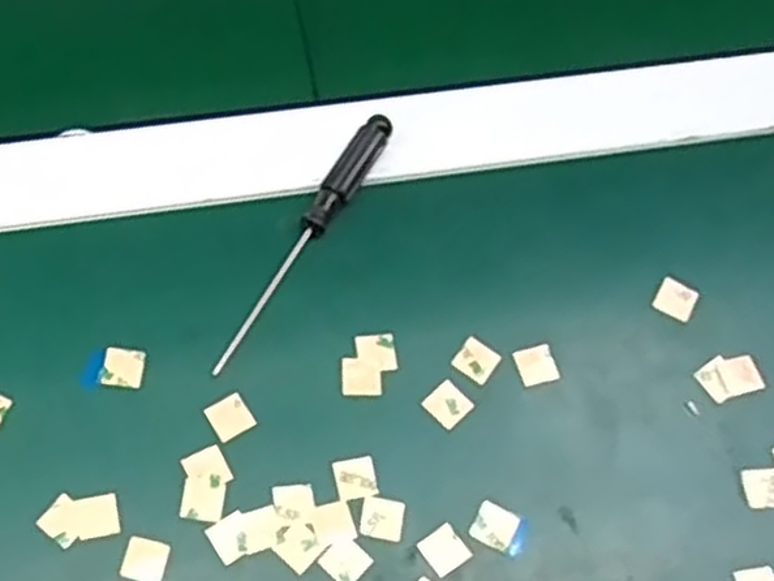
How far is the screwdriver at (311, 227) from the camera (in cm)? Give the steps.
Edge pixels: (386, 116), (213, 375)
Real size across the view ≈ 12.8 cm
Size in the image = sqrt((386 - 213)^2 + (375 - 116)^2) = 311 px
Focal length ≈ 910 px
Distance from the camera = focal length * real size / size in the image = 910 * 12.8 / 311 = 37.5 cm
